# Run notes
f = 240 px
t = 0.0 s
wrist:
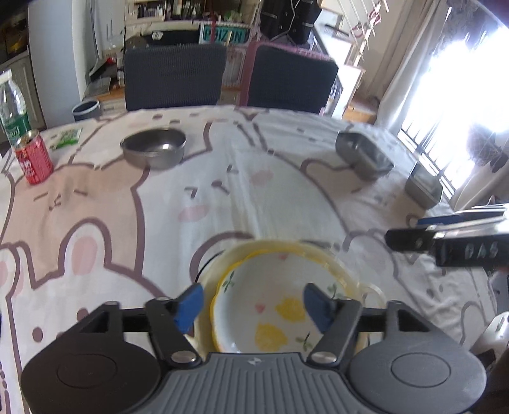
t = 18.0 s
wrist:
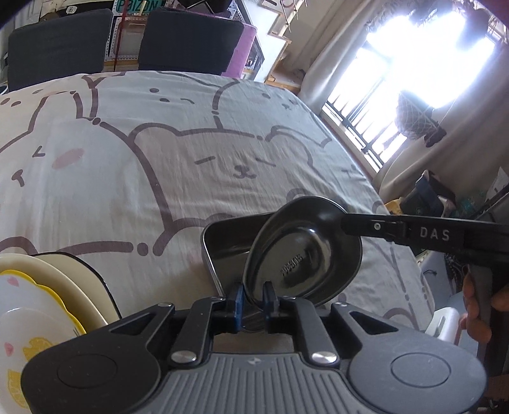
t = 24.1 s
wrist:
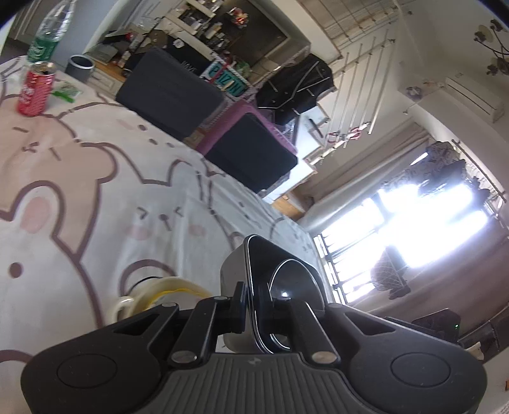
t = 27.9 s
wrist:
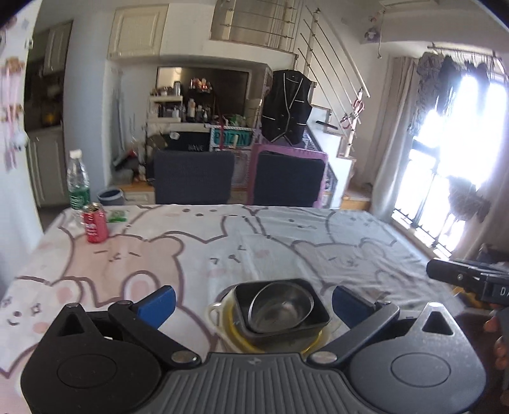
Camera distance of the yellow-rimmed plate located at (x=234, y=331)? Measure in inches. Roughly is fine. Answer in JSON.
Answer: {"result_in": 13}
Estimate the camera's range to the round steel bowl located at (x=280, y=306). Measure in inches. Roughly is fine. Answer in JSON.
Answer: {"result_in": 14}
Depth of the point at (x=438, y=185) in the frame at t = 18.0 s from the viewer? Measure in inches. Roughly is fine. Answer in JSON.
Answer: {"result_in": 55}
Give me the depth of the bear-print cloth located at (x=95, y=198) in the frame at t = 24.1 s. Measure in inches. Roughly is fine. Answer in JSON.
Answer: {"result_in": 13}
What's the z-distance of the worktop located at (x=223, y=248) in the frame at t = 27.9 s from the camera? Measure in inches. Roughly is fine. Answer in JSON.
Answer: {"result_in": 24}
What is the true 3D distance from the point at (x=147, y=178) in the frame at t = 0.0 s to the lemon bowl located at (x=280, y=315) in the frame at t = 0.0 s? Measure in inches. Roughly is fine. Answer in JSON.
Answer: {"result_in": 12}
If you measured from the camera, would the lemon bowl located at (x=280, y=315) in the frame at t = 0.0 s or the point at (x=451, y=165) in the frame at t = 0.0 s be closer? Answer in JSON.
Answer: {"result": "lemon bowl located at (x=280, y=315) in the frame at t = 0.0 s"}
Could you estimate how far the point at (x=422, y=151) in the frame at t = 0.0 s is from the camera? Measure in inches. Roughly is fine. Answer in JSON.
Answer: {"result_in": 86}
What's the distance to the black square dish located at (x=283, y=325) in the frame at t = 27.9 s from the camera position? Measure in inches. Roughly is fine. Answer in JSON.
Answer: {"result_in": 13}
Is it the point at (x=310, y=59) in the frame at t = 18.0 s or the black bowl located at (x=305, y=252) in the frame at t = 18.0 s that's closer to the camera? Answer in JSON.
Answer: {"result": "black bowl located at (x=305, y=252) in the frame at t = 18.0 s"}
